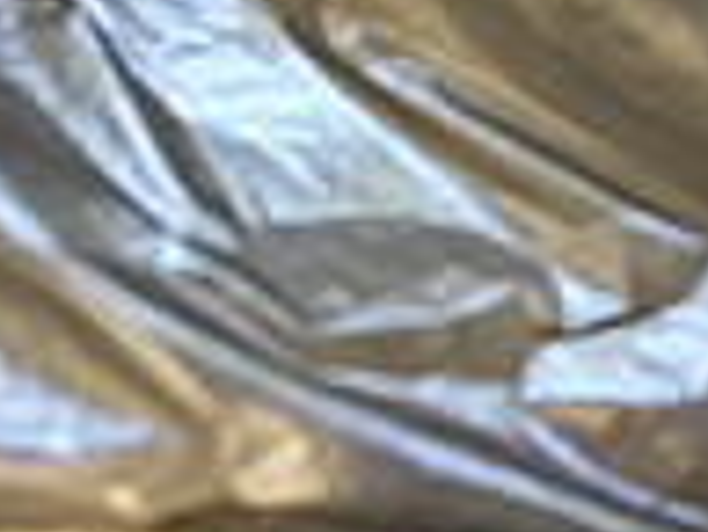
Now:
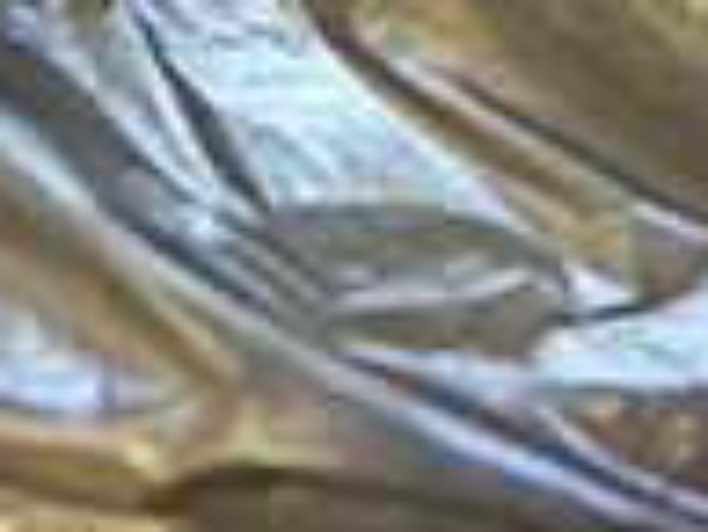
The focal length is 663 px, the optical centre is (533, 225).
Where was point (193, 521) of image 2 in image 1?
out of view
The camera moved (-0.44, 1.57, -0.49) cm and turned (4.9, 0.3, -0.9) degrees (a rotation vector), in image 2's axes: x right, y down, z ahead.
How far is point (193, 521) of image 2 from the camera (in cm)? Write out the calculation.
In image 1: out of view, so can't triangulate
Depth ≈ 15.1 cm
